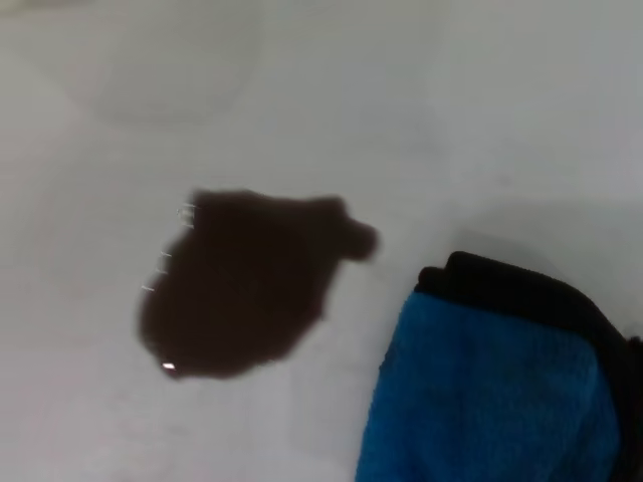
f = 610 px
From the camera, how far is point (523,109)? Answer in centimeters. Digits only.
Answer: 21.5
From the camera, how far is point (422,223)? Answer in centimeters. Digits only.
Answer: 20.8
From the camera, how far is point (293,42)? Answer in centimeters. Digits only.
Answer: 21.2
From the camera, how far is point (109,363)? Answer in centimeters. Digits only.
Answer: 19.7
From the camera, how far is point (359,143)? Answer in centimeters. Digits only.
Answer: 21.0
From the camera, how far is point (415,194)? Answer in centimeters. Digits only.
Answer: 20.9
